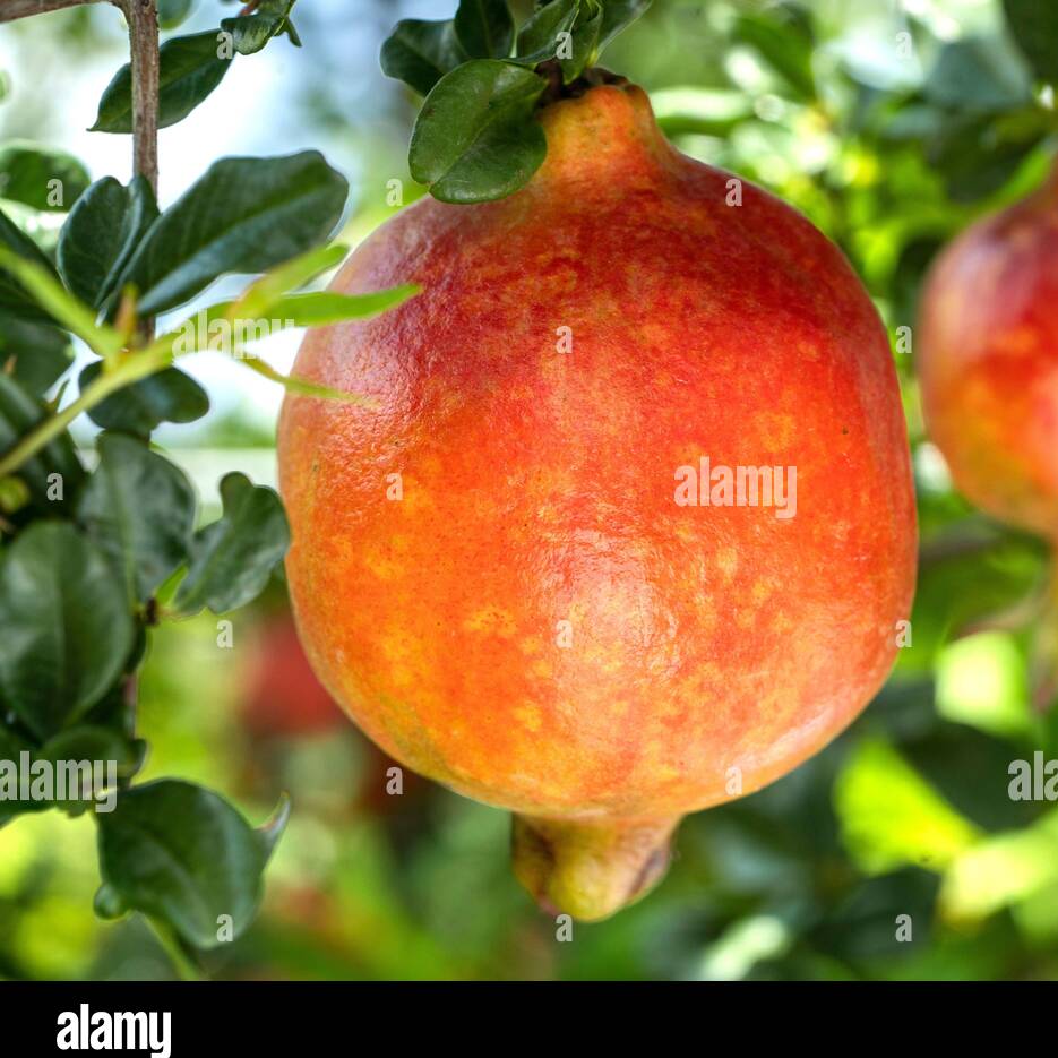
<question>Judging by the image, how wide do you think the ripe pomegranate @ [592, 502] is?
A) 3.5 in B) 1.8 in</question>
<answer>A) 3.5 in</answer>
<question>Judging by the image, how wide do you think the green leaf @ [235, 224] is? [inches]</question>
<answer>0.6 in.</answer>
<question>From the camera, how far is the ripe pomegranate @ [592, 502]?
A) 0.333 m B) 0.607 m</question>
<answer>A) 0.333 m</answer>
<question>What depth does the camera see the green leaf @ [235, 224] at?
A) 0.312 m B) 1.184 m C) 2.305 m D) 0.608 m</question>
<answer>A) 0.312 m</answer>
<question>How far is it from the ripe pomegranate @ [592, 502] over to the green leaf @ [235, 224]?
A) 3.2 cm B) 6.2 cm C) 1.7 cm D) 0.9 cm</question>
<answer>B) 6.2 cm</answer>
